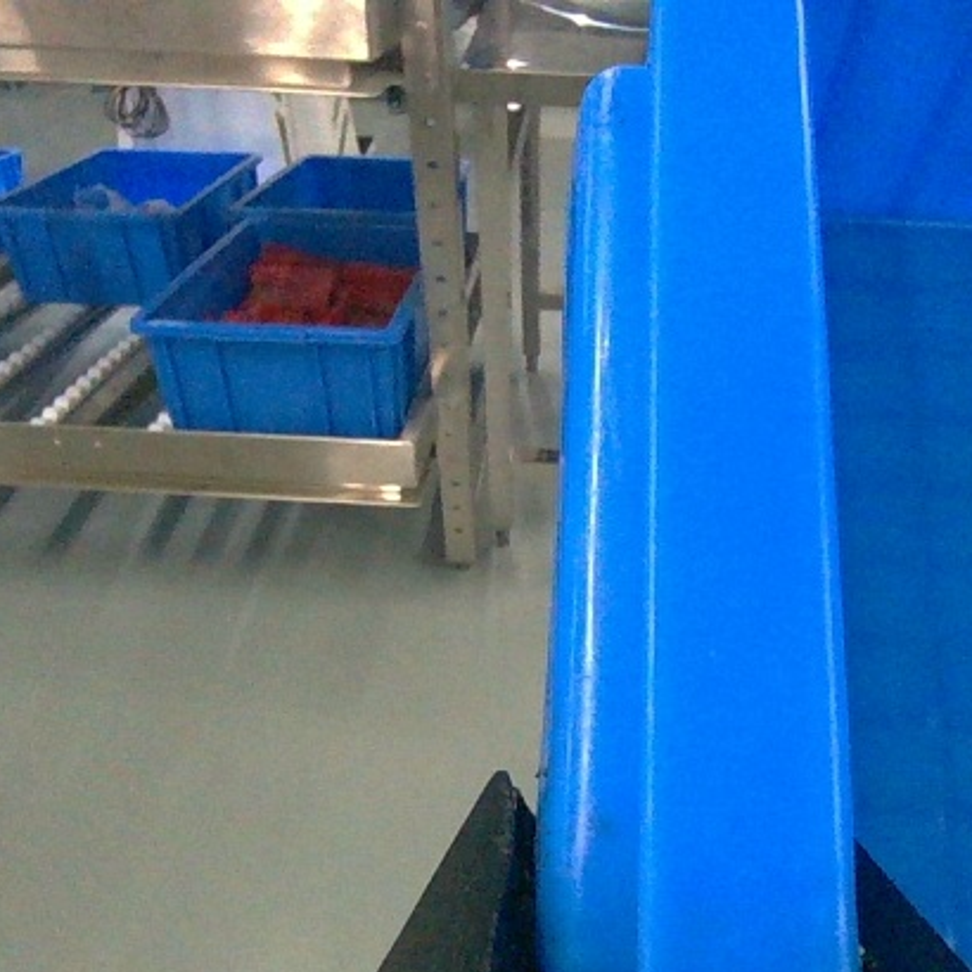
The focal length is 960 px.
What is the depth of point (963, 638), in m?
0.237
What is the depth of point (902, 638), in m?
0.237
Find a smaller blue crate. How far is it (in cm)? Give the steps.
Position in the image: (231, 378)
Edge pixels: (136, 319), (425, 333)
Apparent size = √((425 - 136)² + (333 - 319)²) = 289 px
Physical size ≈ 38.0 cm
Depth = focal length × physical size / apparent size = 960 × 38.0 / 289 = 126.2 cm
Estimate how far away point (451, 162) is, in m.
1.157
